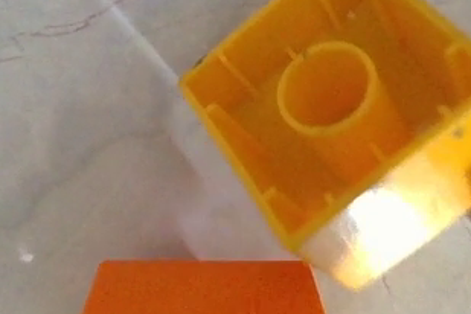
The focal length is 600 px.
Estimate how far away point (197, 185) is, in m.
0.100
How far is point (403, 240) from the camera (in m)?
0.083
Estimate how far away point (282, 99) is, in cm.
7.9
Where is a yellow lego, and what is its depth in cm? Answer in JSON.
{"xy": [365, 122], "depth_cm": 7.3}
